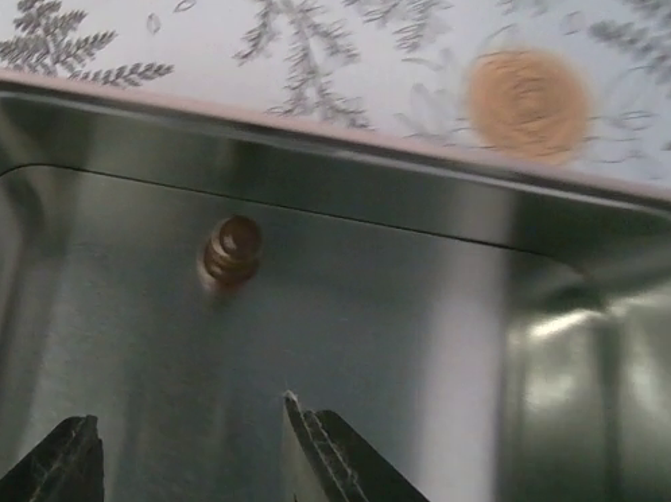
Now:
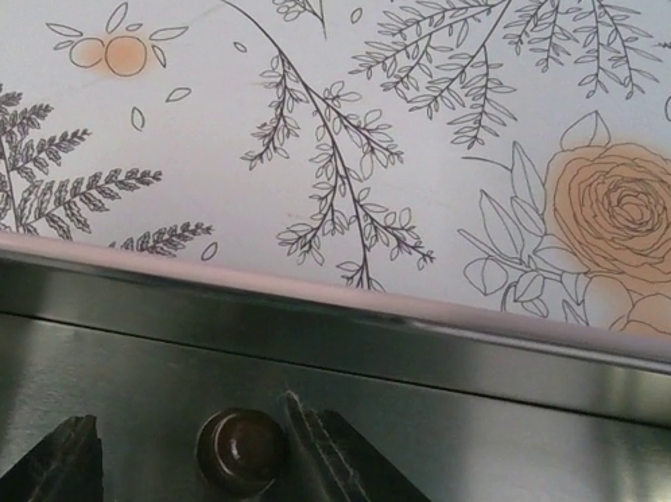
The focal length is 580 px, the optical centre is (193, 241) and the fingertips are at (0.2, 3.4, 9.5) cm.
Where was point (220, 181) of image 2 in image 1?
[216, 74]
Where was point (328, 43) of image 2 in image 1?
out of view
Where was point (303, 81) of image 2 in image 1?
out of view
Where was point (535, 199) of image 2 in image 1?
[457, 92]
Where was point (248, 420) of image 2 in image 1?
[239, 223]
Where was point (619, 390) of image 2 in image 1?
[506, 218]
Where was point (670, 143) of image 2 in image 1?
[566, 51]
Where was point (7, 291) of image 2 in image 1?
[64, 145]
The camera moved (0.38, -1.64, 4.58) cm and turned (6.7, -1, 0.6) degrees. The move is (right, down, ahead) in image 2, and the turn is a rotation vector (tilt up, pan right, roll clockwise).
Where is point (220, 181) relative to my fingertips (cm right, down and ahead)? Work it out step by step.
Match in image 1: (216, 74)
Lens distortion: small
Corrected for the turn = (216, 74) rotated by (-6.7, 1, -0.6) degrees = (224, 145)
Parallax in y = 145 - 181 = -36 px
Pixels from centre = 145 - 241 = -96 px
Depth = (focal length * move down - pixels from centre * move ahead) / parallax = (580 * (-1.64) - (-96) * 4.58) / (-36) = (-951.2 - (-439.68)) / (-36) = -511.52 / (-36) = 14.2 cm
Right of the camera = (x - centre x) * depth / focal length = (220 - 193) * 14.2 / 580 = 0.7 cm
Down from the camera = (y - centre y) * depth / focal length = (181 - 241) * 14.2 / 580 = -1.5 cm
From the fingertips = (right, down, depth) - fingertips = (0.7, -1.5, 14.2) - (0.2, 3.4, 9.5) = (0.5, -4.9, 4.7) cm
Between the fingers? no
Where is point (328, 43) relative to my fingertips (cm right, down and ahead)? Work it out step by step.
Match in image 1: out of view, so can't triangulate
Depth ≈ 15.3 cm
Right of the camera = (x - centre x) * depth / focal length = (328 - 193) * 15.3 / 580 = 3.6 cm
Down from the camera = (y - centre y) * depth / focal length = (43 - 241) * 15.3 / 580 = -5.2 cm
From the fingertips = (right, down, depth) - fingertips = (3.6, -5.2, 15.3) - (0.2, 3.4, 9.5) = (3.4, -8.6, 5.8) cm
Between the fingers? no
